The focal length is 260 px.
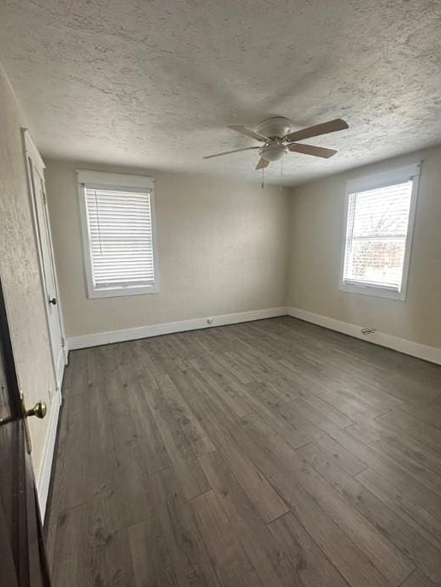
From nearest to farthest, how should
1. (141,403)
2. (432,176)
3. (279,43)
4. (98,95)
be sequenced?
(279,43)
(98,95)
(141,403)
(432,176)

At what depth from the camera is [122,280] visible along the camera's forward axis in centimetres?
385

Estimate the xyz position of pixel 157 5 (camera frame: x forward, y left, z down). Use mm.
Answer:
(1202, 291, -1335)

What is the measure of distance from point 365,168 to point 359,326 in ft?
7.57

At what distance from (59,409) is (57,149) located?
2.77 meters

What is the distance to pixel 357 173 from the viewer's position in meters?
3.84

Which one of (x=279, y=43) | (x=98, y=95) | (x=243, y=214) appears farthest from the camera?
(x=243, y=214)

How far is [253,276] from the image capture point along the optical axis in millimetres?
4957

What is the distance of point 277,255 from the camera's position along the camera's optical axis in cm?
516

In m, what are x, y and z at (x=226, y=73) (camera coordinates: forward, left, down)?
(1.67, -0.04, -1.41)

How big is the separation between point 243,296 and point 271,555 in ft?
12.7

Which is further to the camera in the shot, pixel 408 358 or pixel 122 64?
pixel 408 358

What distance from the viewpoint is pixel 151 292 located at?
406cm

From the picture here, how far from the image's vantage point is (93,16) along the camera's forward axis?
1.25m

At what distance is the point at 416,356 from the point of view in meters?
3.34

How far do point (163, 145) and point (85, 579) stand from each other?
3.34 metres

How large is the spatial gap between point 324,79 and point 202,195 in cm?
266

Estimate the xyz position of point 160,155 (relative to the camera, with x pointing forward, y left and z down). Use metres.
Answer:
(3.14, 0.73, -1.68)

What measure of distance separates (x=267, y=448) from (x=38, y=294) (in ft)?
6.81

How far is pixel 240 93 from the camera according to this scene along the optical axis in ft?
6.17

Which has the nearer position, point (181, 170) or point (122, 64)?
point (122, 64)

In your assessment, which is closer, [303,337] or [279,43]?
[279,43]

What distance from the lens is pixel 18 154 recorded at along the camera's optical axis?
6.03ft
